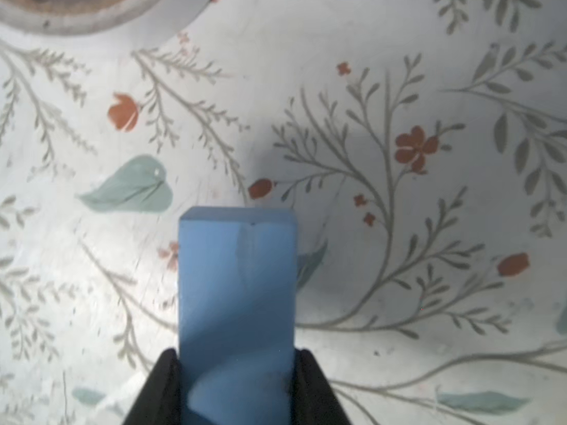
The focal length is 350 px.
is the camera less than 80 millimeters away from the spot at pixel (88,105)
a: No
b: Yes
a

How much distance separates the camera from the light blue block near (236,297)?
a: 48 millimeters
b: 81 millimeters
c: 29 millimeters
d: 17 millimeters
b

Under 50 millimeters from the camera, the spot at pixel (417,29)?
a: No
b: Yes
a

Quick one: depth of the spot at pixel (506,349)?
a: 134 millimeters
b: 68 millimeters
a

Could you estimate how far the spot at pixel (268,407) is from the camera?
a: 47 millimeters
b: 85 millimeters
b

Which is at a greater distance from the camera, the spot at pixel (349,221) or the spot at pixel (101,29)?
a: the spot at pixel (101,29)
b: the spot at pixel (349,221)
b

